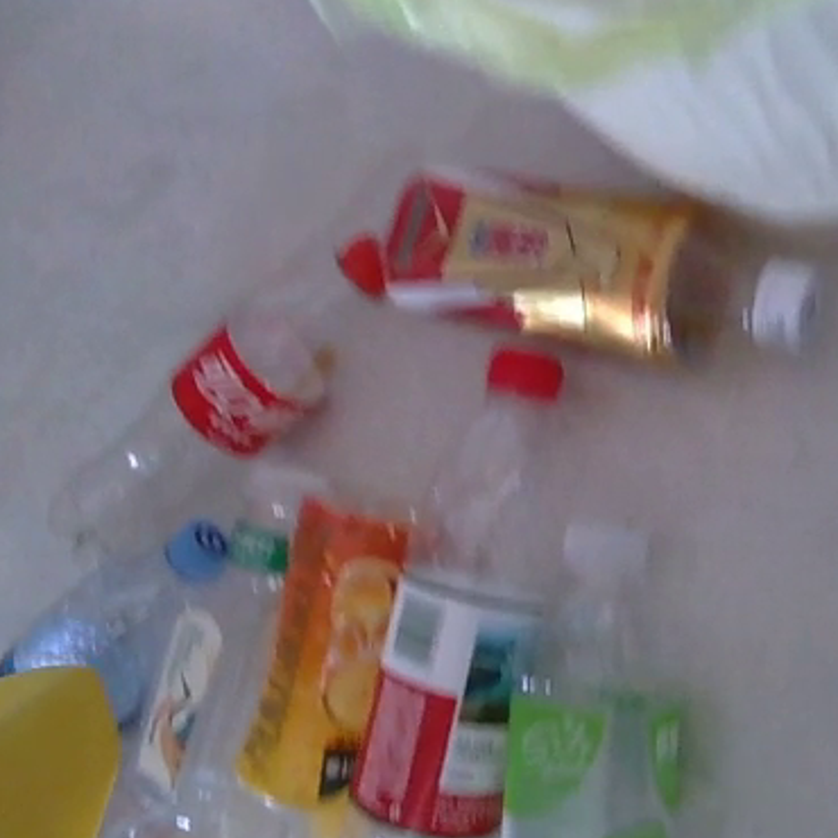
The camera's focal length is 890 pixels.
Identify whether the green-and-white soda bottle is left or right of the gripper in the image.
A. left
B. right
B. right
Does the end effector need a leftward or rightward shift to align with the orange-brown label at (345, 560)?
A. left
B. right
A. left
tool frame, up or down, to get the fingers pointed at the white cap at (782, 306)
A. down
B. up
A. down
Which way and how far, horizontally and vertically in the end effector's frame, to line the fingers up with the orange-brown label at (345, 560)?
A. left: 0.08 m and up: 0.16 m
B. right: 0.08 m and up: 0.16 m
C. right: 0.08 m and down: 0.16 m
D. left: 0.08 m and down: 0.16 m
D. left: 0.08 m and down: 0.16 m
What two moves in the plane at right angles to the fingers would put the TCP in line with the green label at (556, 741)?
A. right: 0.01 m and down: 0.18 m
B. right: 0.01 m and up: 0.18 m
A. right: 0.01 m and down: 0.18 m
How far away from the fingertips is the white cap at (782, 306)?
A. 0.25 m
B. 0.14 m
A. 0.25 m
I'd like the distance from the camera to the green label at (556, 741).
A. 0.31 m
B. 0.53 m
A. 0.31 m
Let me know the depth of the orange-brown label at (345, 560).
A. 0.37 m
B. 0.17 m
A. 0.37 m
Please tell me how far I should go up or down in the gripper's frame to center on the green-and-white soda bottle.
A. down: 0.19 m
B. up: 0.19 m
A. down: 0.19 m
